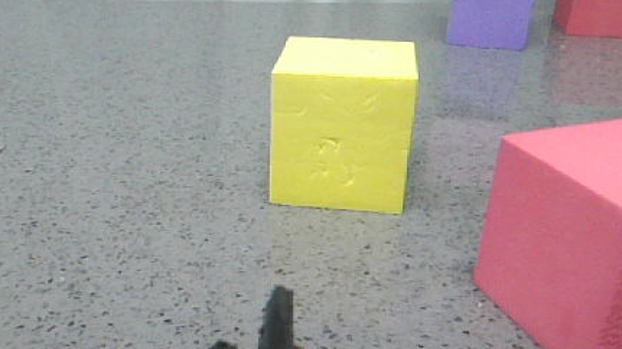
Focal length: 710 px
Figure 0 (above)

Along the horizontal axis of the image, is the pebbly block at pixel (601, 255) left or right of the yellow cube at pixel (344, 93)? right
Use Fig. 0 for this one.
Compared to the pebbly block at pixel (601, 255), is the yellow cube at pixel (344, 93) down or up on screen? up
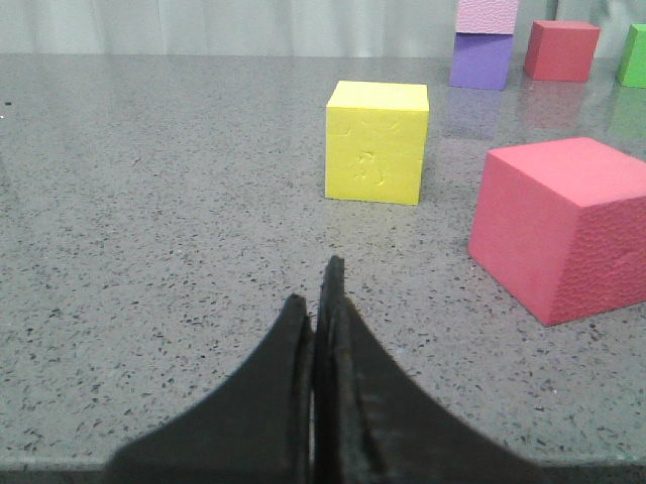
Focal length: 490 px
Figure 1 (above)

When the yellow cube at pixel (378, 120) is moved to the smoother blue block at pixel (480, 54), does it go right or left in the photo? right
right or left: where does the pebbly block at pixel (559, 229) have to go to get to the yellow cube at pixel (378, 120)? left
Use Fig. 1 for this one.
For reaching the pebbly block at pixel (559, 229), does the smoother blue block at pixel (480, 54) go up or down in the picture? down
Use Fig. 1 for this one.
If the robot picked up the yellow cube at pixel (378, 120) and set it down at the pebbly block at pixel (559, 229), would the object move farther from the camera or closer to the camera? closer
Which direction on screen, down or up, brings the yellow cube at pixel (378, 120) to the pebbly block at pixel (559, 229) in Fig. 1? down
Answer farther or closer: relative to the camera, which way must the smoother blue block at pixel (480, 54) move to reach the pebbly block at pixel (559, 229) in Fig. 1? closer
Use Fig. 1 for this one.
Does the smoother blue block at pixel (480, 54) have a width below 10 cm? Yes.
